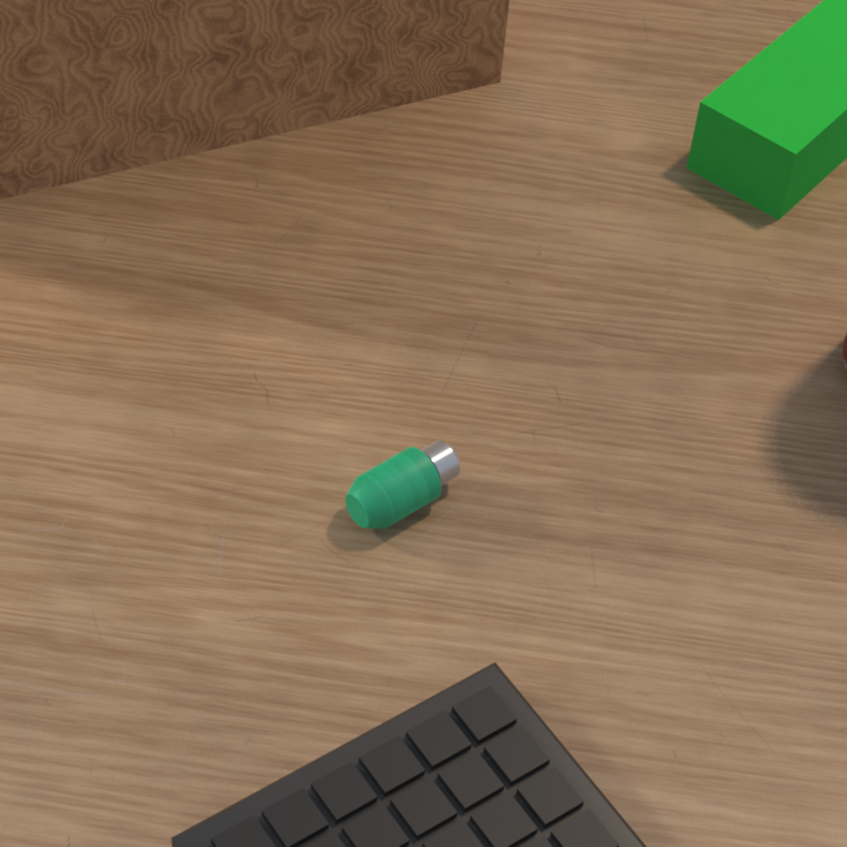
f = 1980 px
Along the camera's viewing axis, the plug seen at (x=401, y=484) is 29.1 inches out.
The distance between the lens and the surface at (x=96, y=108) is 33.1 inches.
Between the surface at (x=96, y=108) and the surface at (x=678, y=640), the distance is 13.2 inches.
